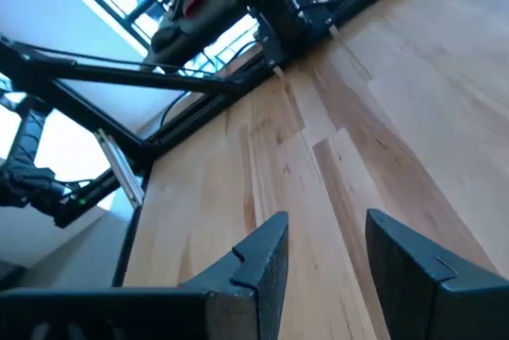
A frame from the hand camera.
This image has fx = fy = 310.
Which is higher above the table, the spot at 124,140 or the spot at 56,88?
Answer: the spot at 56,88
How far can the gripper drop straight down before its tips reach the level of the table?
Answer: 5.3 inches
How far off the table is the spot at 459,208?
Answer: 0.0 inches
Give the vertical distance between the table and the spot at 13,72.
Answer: 9.3 inches
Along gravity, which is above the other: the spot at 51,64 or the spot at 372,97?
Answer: the spot at 51,64
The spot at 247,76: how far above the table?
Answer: 0.8 inches
